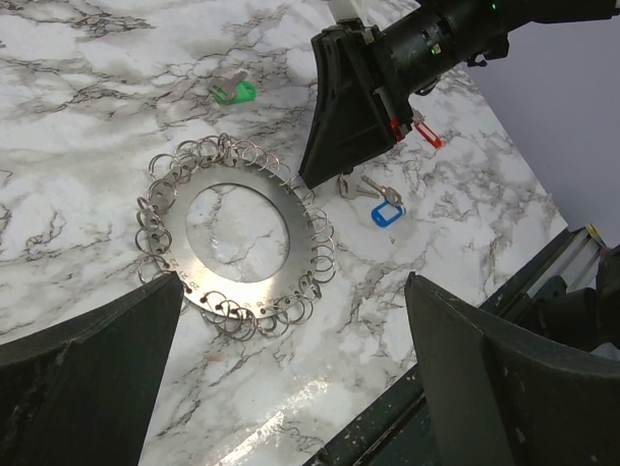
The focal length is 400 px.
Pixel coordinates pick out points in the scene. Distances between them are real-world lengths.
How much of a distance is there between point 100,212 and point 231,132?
138 millimetres

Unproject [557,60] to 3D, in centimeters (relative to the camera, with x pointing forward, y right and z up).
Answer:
(64.8, 40.6, 28.2)

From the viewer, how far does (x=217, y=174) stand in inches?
12.88

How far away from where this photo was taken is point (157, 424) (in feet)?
0.76

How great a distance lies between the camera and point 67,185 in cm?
26.1

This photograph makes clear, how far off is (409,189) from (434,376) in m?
0.36

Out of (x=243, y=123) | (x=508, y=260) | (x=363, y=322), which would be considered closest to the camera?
(x=363, y=322)

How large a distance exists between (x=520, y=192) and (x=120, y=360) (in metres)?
0.65

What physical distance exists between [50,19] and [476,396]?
381 mm

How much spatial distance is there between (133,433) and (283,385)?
7.17 inches

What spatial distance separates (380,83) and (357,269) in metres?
0.16

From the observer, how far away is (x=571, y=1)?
0.26 metres

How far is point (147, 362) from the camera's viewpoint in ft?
0.39

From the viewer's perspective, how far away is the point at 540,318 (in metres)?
0.47

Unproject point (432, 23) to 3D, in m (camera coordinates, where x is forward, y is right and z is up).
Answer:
(0.303, 0.093, 0.159)

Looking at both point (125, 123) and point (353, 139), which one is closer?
point (125, 123)

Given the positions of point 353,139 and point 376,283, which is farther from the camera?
point 376,283

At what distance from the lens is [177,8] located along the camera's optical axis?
0.39 meters

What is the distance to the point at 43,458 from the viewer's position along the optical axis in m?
0.07

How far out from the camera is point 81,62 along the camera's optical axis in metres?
0.30

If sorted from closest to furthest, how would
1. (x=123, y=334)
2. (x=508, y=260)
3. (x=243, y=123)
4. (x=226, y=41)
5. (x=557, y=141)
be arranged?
1. (x=123, y=334)
2. (x=243, y=123)
3. (x=226, y=41)
4. (x=508, y=260)
5. (x=557, y=141)

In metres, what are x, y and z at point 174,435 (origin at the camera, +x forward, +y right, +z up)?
(0.233, -0.080, -0.120)

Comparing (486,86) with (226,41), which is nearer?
(226,41)
